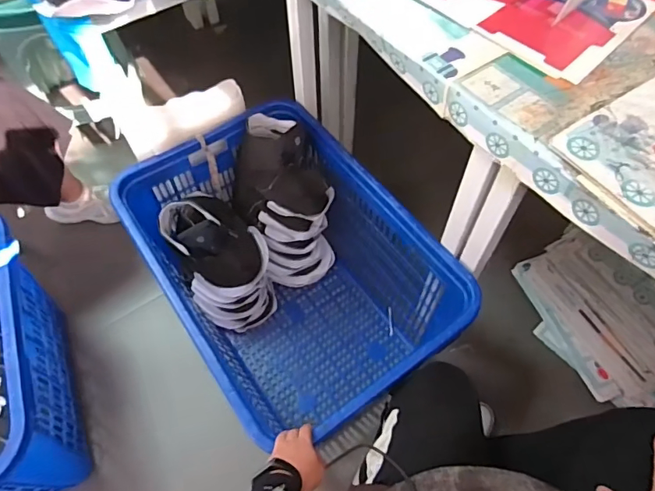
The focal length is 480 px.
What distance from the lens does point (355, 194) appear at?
45.76 inches

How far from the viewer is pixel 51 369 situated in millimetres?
1041

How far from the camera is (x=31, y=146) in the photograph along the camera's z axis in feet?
3.560

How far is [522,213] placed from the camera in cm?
133.4

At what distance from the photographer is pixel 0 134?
1.043 meters

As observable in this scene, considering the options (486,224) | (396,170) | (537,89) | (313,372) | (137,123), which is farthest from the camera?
(396,170)

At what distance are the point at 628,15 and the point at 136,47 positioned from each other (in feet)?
5.743

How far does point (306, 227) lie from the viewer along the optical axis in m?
1.252

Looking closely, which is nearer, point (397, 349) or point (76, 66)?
point (76, 66)

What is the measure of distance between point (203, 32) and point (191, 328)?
5.162 feet

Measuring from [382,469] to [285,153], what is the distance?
0.708 metres

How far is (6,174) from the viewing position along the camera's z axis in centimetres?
113.1

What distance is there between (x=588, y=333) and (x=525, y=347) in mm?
161

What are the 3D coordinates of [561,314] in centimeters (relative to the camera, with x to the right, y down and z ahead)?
(63.5, 18.7, 129.7)

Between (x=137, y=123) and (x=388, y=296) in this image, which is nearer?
(x=137, y=123)

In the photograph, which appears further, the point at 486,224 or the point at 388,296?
the point at 388,296

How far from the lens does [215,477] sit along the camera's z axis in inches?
46.29

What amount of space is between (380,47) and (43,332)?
941 millimetres

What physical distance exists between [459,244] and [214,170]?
0.645m

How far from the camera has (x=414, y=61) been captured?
0.735 meters

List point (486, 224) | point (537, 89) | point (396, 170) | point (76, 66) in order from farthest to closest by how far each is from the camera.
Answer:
point (396, 170), point (76, 66), point (486, 224), point (537, 89)

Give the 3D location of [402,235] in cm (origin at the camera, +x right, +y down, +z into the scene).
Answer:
(16.5, -2.1, 104.8)

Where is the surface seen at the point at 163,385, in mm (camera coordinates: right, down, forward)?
(-410, 350, 1195)
